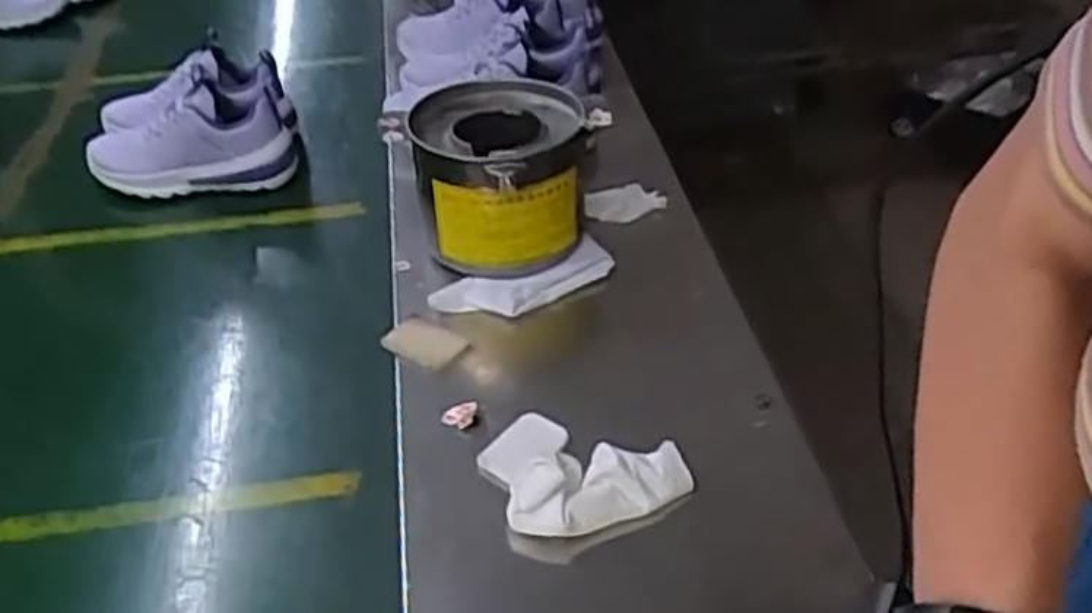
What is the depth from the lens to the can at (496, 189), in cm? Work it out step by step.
Edge pixels: (496, 78), (496, 277)
Actual size parallel to the image plane ≈ 16.8 cm
Apparent size = 277 - 78 = 199 px
Focal length ≈ 970 px
Distance = focal length * actual size / apparent size = 970 * 16.8 / 199 = 81.9 cm
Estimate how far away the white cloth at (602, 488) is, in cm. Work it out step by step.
Edge pixels: (479, 452), (687, 495)
Actual size parallel to the image plane ≈ 13.8 cm
Apparent size = sqrt((687 - 479)^2 + (495 - 452)^2) = 212 px
Distance = focal length * actual size / apparent size = 970 * 13.8 / 212 = 63.1 cm
